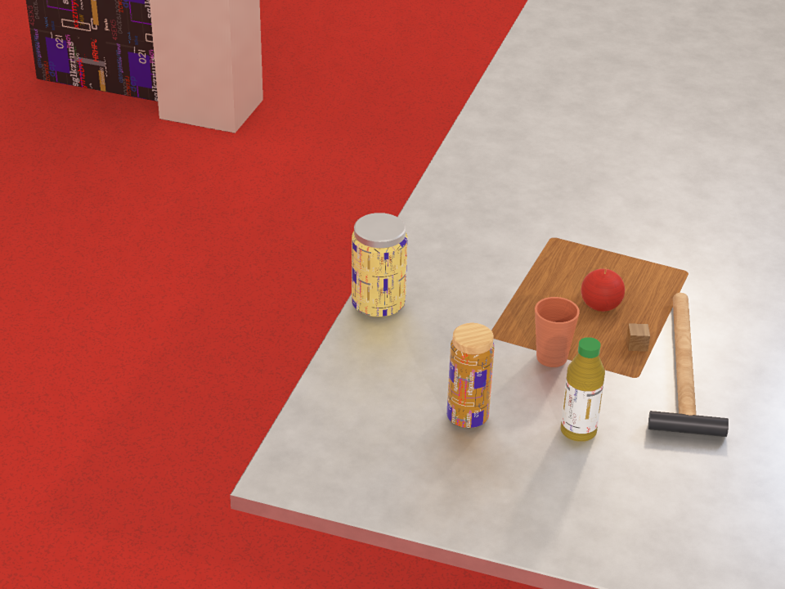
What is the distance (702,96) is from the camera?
2.901 meters

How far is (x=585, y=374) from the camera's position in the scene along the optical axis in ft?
6.565

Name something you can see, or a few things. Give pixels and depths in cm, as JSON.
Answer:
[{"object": "cup", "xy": [554, 330], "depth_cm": 214.8}, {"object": "jar", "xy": [470, 375], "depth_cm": 202.0}]

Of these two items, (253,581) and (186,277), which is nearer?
(253,581)

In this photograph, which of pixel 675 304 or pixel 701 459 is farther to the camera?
pixel 675 304

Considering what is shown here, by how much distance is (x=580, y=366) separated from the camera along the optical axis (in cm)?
200.2

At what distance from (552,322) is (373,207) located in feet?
5.829

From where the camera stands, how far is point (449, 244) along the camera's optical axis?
2.460 meters

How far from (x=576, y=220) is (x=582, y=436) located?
57.2 centimetres

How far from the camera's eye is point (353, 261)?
225.4cm

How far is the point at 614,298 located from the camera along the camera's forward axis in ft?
7.480

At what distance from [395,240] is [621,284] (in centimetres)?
36.7

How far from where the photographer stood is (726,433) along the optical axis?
6.783ft

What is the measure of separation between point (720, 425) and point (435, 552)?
18.28 inches

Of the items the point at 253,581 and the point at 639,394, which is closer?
the point at 639,394

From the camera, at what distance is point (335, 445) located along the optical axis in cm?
205.0

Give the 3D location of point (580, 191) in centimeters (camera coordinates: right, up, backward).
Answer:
(33.6, 18.5, -260.5)

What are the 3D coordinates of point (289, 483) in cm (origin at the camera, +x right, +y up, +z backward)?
(-14.1, -25.7, -198.5)
